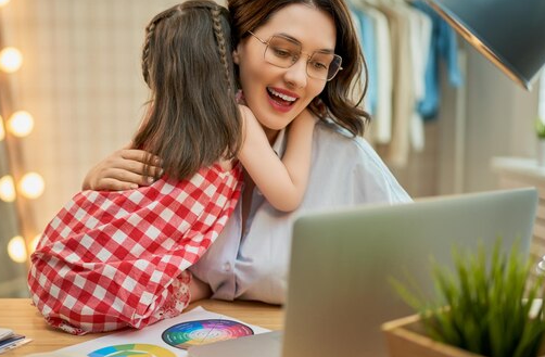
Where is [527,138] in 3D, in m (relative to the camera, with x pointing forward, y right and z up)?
(3.30, 1.17, 0.18)

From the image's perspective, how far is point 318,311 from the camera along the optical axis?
2.52ft

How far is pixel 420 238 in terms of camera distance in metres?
0.82

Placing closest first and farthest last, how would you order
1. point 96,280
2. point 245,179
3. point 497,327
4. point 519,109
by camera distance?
point 497,327
point 96,280
point 245,179
point 519,109

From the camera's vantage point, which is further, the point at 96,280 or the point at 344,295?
the point at 96,280

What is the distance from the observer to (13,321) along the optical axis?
1.26 metres

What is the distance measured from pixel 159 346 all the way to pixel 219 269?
0.86ft

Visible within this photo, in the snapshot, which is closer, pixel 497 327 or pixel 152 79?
pixel 497 327

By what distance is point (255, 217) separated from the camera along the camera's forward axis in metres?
1.45

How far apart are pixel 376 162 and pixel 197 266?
437mm

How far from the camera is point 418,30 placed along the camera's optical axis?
3.47 m

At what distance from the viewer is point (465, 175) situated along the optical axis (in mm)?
3917

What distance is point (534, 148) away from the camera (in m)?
3.25

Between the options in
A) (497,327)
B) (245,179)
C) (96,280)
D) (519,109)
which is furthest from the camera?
(519,109)

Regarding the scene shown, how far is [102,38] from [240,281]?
2.61 metres

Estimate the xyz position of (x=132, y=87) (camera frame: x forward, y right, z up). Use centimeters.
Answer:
(373, -72, 47)

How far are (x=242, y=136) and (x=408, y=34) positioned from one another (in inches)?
90.4

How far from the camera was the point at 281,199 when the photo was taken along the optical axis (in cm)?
139

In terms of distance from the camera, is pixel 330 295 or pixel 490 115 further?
pixel 490 115

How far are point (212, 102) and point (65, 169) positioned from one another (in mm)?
2554

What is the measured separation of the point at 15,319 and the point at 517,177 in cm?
225

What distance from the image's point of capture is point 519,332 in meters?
0.73

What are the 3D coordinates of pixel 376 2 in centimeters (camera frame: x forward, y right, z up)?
(366, 53, 90)
